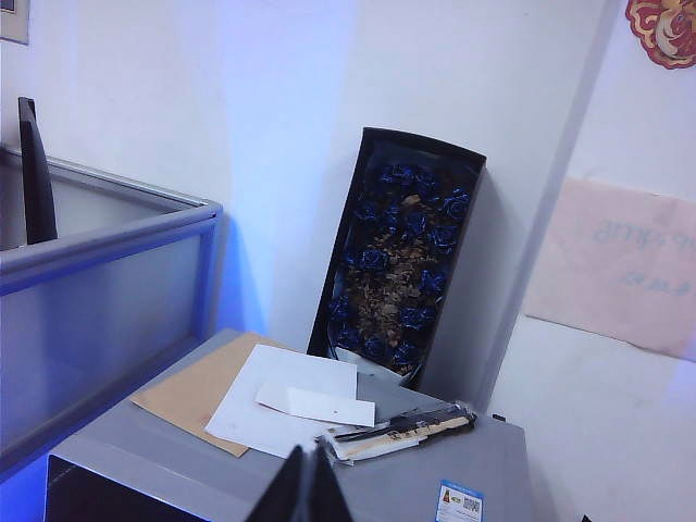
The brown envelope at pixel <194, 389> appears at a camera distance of 0.573 metres.
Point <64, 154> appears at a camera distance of 1.127 metres.
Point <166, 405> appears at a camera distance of 0.538 metres.
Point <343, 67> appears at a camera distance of 0.910 metres.
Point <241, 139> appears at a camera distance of 0.992 metres.
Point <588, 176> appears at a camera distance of 0.684 metres.
